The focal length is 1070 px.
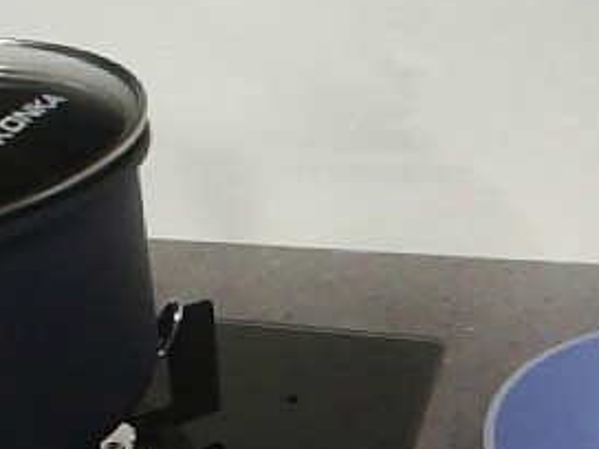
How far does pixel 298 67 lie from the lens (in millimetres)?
571

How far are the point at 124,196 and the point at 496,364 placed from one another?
0.758 feet

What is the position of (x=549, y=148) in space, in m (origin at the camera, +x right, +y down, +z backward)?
(0.126, -0.038, -0.560)

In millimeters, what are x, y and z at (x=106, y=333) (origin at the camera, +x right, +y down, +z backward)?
(-56, 32, -308)

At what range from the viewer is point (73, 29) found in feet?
1.929

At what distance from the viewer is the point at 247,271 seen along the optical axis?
0.583 m

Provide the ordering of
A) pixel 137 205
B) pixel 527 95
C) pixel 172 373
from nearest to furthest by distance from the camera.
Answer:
pixel 137 205 → pixel 172 373 → pixel 527 95

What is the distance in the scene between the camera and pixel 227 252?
609 mm

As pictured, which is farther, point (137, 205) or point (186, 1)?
point (186, 1)

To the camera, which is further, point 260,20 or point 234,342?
point 260,20

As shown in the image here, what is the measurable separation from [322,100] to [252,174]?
0.060 m

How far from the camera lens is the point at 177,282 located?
22.68 inches

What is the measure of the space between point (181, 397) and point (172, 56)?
232mm

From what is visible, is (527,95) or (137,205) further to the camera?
(527,95)

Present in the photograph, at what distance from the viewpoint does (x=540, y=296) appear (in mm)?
537

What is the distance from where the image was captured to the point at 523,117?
557 mm

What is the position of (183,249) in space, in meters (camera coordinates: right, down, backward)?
(-0.066, 0.014, -0.616)

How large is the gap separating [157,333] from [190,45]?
0.262 m

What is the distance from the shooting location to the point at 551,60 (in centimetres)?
54.3

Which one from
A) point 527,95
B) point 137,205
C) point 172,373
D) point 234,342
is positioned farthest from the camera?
point 527,95

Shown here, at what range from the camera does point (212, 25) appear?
0.572 m

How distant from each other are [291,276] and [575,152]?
0.515 ft
